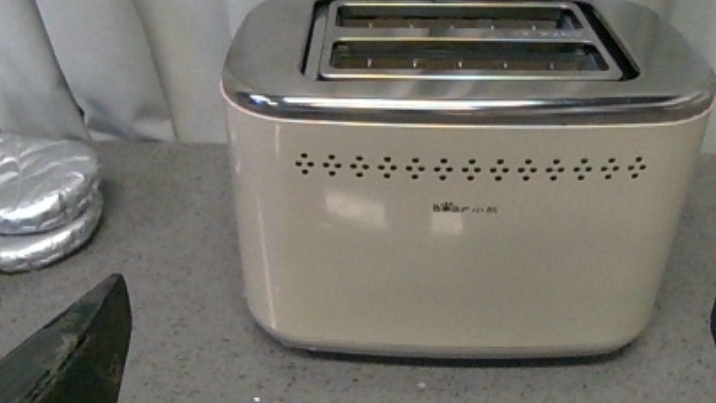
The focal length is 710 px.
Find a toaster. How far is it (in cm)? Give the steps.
Pixel: (464, 163)
Edges: (232, 174), (692, 174)
Size in pixels = 692 - 232 = 460 px
True size ≈ 22.8 cm
Distance = focal length * true size / size in pixels = 710 * 22.8 / 460 = 35.2 cm
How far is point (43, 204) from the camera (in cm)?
48.1
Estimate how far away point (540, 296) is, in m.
0.375
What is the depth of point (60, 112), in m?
0.609
